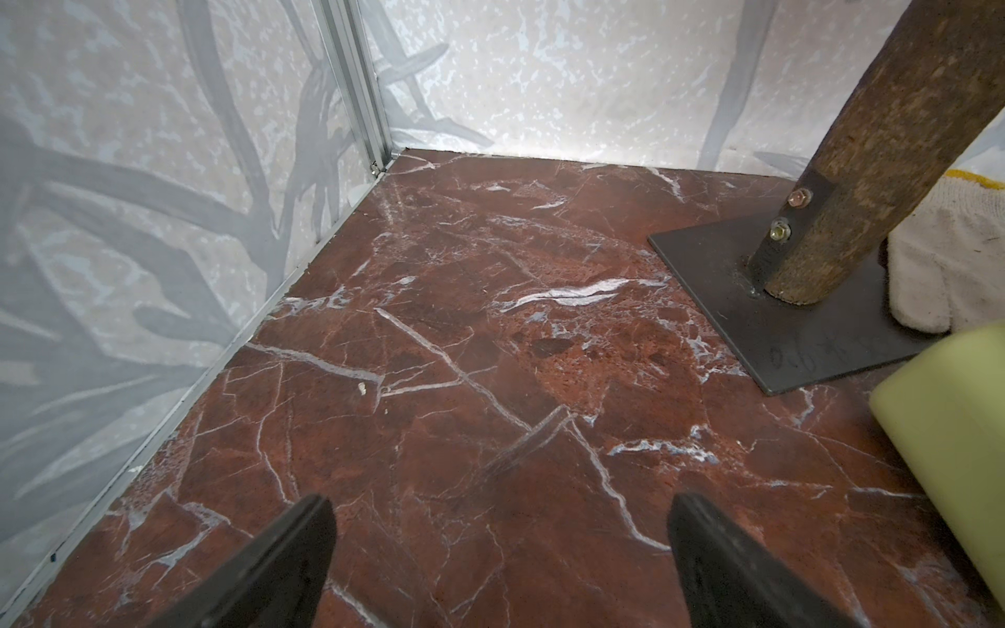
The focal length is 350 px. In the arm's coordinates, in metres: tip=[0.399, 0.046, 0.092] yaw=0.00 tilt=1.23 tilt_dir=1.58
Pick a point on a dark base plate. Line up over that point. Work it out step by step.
Dark base plate: pixel (797, 345)
Where the gripper would land: (507, 572)
Offset right in the image ≈ 0.184 m
Offset up in the image ≈ 0.107 m
Image right, in the arm's axes = (cos(yaw), sin(yaw)) = (cos(0.00), sin(0.00)) = (1.000, 0.000)
Image up, in the arm's axes = (-sin(yaw), cos(yaw)) = (0.000, 1.000)
Move = offset right × image right + offset up × image up = 0.184 × (1.000, 0.000) + 0.107 × (0.000, 1.000) = (0.184, 0.107) m
Goal = tip + move = (0.399, 0.046) + (0.184, 0.107) = (0.583, 0.153) m
Length of the move = √(0.184² + 0.107²) = 0.213 m
Already lined up (within 0.02 m)? 0.213 ≥ 0.02, so no
